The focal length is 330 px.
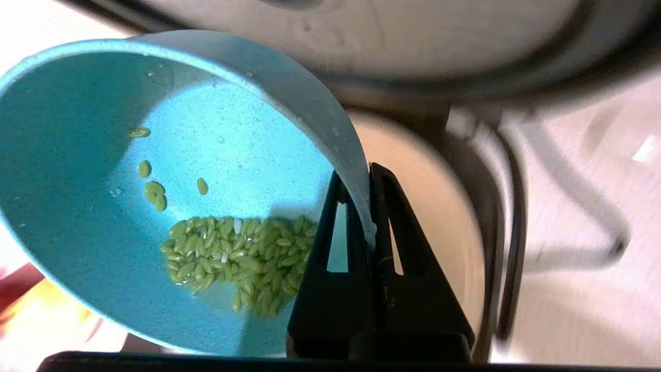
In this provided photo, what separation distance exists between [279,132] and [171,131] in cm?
4.7

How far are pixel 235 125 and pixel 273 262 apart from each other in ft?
0.21

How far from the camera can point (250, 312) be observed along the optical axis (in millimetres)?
152

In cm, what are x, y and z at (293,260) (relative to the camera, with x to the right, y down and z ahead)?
(-1.8, 3.3, 15.1)

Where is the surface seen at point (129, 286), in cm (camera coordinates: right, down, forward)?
(-9.2, 4.5, 14.9)

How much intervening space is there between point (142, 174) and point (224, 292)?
0.07 m

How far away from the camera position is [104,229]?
14.5 centimetres

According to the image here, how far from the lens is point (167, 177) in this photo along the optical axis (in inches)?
6.04

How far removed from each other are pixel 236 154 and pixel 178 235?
53 mm

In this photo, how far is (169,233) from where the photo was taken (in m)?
0.16

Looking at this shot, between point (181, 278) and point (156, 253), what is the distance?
0.057 feet

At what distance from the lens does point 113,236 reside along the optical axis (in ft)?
0.49

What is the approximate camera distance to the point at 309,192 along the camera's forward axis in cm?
15.0

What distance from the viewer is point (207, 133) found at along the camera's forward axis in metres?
0.14

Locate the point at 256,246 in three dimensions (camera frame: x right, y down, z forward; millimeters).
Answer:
(-35, 28, 155)

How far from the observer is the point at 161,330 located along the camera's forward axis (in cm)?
14.6

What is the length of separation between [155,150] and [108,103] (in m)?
0.03

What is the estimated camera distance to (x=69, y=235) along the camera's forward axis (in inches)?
5.27
